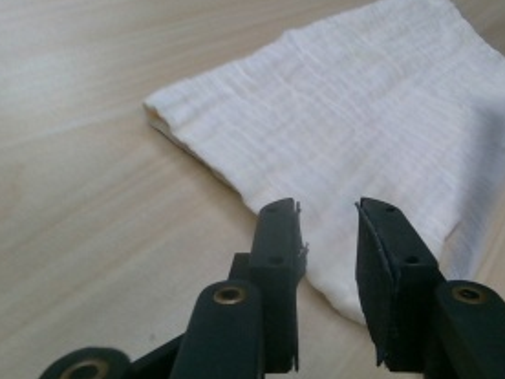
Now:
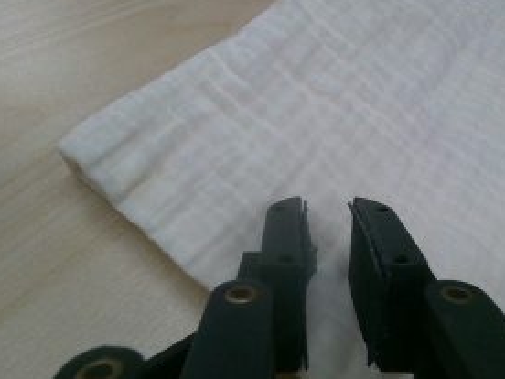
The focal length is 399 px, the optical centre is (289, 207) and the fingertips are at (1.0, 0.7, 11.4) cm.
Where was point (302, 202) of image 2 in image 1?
[295, 203]
